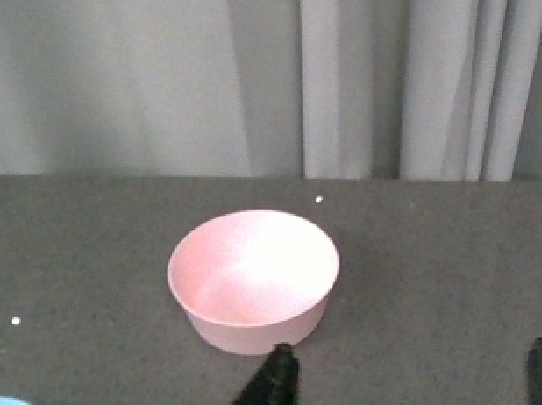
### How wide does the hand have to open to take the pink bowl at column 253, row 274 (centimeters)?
about 11.4 cm

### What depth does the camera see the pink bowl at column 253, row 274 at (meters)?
about 0.547 m

